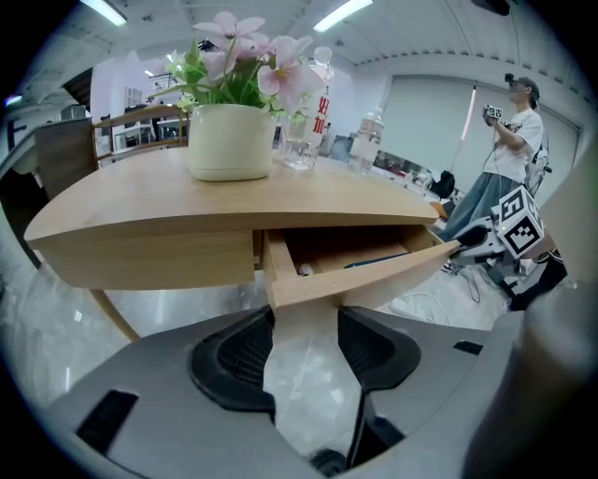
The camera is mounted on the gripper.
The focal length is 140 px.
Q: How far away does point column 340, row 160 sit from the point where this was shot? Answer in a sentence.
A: The estimated depth of point column 340, row 160 from the camera is 100.5 inches.
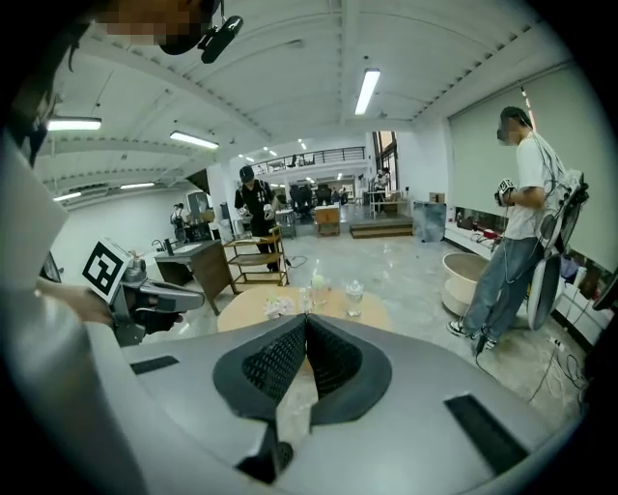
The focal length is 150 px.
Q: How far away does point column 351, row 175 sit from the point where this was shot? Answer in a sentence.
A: The estimated depth of point column 351, row 175 from the camera is 167.7 inches.
